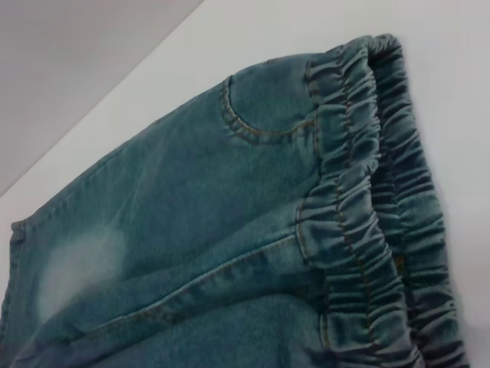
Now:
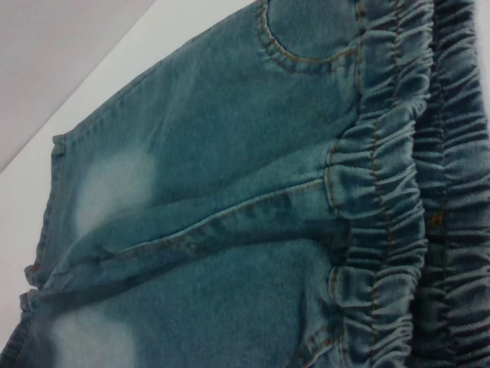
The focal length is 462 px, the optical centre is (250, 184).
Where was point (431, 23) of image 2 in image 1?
[375, 96]
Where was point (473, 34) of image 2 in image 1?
[410, 103]
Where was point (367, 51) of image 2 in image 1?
[323, 122]
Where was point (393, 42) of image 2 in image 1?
[345, 113]
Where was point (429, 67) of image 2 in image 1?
[377, 132]
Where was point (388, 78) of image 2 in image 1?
[343, 143]
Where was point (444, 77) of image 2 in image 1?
[390, 140]
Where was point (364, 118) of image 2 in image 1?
[326, 178]
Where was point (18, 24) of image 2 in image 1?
out of view
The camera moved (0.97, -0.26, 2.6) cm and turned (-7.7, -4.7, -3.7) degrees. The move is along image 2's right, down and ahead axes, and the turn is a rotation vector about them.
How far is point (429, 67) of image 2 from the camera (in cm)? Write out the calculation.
In image 1: (377, 132)
Lens distortion: small
Corrected for the turn = (377, 132) rotated by (7.7, 4.7, 3.7) degrees = (428, 76)
Disparity in y = 76 − 67 = 9 px, too small to triangulate
Depth ≈ 21.5 cm
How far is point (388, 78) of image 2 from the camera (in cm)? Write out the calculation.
In image 1: (343, 143)
Lens distortion: small
Corrected for the turn = (343, 143) rotated by (7.7, 4.7, 3.7) degrees = (390, 85)
Disparity in y = 85 − 78 = 7 px, too small to triangulate
Depth ≈ 23.0 cm
